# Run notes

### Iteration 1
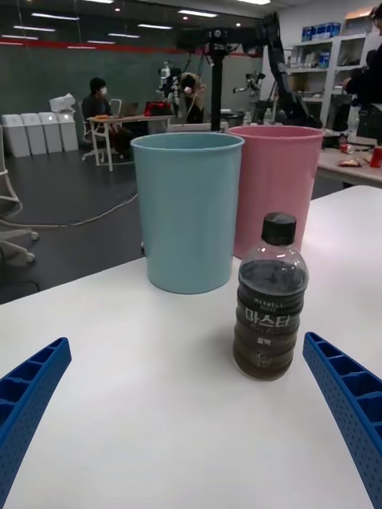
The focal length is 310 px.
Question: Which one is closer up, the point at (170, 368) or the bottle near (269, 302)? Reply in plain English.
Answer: Comparing the point at (170, 368) with the bottle near (269, 302), the nearer to the camera is the bottle near (269, 302).

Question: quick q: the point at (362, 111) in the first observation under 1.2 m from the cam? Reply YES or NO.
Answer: NO


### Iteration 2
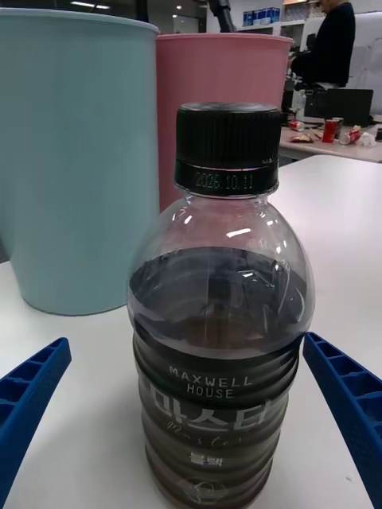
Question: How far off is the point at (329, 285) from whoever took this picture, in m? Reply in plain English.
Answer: The point at (329, 285) has a depth from the camera of 0.33 m.

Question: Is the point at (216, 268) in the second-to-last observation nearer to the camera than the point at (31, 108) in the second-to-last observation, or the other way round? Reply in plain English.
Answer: Of the point at (31, 108) in the second-to-last observation and the point at (216, 268) in the second-to-last observation, the lower depth value goes to the point at (216, 268) in the second-to-last observation.

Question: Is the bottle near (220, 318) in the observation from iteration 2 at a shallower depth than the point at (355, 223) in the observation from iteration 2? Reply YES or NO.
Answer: YES


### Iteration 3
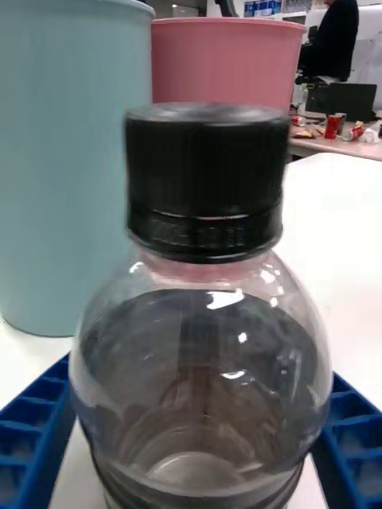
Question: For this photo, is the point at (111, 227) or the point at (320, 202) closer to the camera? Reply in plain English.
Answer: Comparing how far the point at (111, 227) and the point at (320, 202) are from the camera, the nearer is the point at (111, 227).

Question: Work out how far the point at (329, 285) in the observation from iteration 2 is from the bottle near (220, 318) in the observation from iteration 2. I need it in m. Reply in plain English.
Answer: As the crow flies, the point at (329, 285) in the observation from iteration 2 to the bottle near (220, 318) in the observation from iteration 2 is 0.27 m.

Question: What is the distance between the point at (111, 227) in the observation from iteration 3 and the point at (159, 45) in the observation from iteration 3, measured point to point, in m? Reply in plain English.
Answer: The distance separating the point at (111, 227) in the observation from iteration 3 and the point at (159, 45) in the observation from iteration 3 is roughly 0.16 m.

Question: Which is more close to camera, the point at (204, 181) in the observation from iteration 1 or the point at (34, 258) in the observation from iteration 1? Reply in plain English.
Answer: Comparing the point at (204, 181) in the observation from iteration 1 and the point at (34, 258) in the observation from iteration 1, the smaller distance from the camera belongs to the point at (204, 181) in the observation from iteration 1.

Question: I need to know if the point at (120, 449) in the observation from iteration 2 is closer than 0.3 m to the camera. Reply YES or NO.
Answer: YES

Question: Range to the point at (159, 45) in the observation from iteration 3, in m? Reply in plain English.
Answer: The photo places the point at (159, 45) in the observation from iteration 3 at a depth of 0.25 m.

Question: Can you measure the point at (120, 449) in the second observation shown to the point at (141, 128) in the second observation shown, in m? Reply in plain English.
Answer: Measured point to point, the point at (120, 449) in the second observation shown and the point at (141, 128) in the second observation shown are 0.22 m apart.

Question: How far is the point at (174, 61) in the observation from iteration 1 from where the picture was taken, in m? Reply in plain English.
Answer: From the lens, the point at (174, 61) in the observation from iteration 1 is about 6.74 m away.

